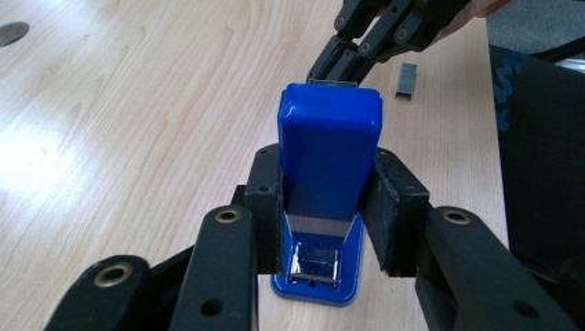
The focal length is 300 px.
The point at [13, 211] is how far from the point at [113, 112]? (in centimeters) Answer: 10.4cm
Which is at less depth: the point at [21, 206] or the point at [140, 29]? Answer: the point at [21, 206]
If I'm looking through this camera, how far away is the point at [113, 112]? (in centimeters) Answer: 26.3cm
